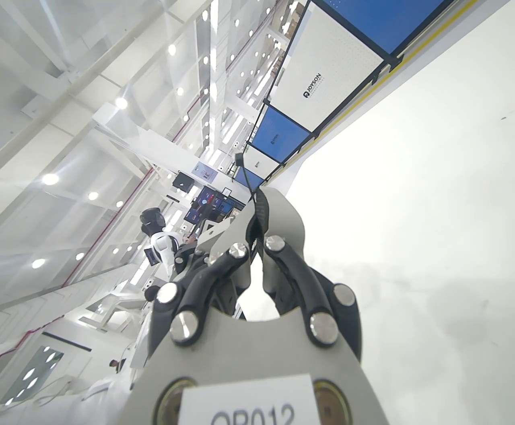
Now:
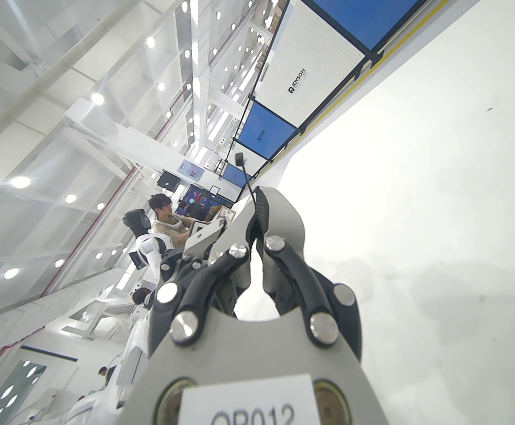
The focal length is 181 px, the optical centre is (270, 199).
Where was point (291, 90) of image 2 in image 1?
[306, 94]
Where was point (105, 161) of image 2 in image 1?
[126, 161]
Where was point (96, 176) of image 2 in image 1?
[118, 175]
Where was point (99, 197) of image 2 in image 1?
[118, 195]
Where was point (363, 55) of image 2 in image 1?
[381, 59]
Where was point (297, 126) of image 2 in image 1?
[311, 130]
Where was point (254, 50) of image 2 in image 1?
[270, 56]
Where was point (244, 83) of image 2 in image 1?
[260, 87]
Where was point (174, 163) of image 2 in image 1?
[189, 164]
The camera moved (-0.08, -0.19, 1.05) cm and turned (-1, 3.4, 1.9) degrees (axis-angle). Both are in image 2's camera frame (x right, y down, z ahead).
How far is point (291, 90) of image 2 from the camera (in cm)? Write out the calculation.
Same point in image 1: (306, 94)
Lens distortion: small
With the camera's turn undone = (306, 94) rotated by (1, -3.4, -1.9) degrees = (292, 90)
Shift in x = 292 - 291 = 1 px, too small to triangulate
Depth by eye: about 221.0 cm
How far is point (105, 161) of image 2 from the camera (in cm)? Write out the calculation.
Same point in image 1: (126, 161)
Lens distortion: small
With the camera's turn undone = (126, 161) rotated by (1, -3.4, -1.9) degrees = (106, 161)
Shift in x = 106 - 105 = 1 px, too small to triangulate
Depth by eye: about 374.9 cm
